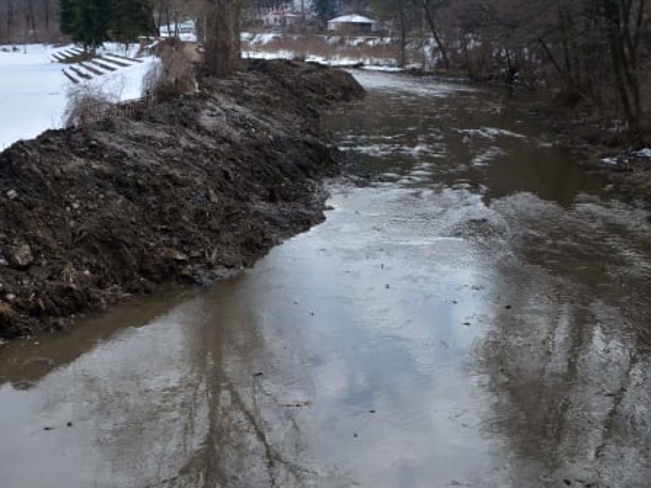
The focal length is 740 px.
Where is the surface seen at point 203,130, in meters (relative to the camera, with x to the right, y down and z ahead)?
(-2.55, -2.37, 15.29)

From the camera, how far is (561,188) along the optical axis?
16.5 m

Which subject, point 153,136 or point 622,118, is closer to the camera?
point 153,136

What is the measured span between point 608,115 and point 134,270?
65.7 ft

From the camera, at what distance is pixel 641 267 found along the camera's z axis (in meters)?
11.0

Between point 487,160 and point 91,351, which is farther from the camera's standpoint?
point 487,160

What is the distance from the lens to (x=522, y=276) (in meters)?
10.5

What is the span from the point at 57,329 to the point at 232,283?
249cm

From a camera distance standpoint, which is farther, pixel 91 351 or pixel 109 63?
pixel 109 63

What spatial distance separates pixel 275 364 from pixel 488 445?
2.37 metres

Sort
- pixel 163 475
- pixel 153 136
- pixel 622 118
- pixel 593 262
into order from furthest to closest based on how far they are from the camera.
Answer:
pixel 622 118 > pixel 153 136 > pixel 593 262 > pixel 163 475

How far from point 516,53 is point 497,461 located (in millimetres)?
37656

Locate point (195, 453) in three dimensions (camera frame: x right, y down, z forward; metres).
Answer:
(-1.04, 1.69, 6.02)

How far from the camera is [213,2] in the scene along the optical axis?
29.4 meters

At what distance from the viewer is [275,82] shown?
2857 cm

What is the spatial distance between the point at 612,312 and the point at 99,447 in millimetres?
6278

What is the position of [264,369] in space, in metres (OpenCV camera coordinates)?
(-0.62, 1.26, 7.52)

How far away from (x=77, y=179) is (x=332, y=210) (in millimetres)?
5036

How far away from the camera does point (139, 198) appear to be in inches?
432

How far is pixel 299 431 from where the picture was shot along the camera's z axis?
20.9 ft

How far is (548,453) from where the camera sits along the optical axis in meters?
6.14

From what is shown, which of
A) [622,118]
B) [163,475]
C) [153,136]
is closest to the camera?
[163,475]

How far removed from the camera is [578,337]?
8.47m
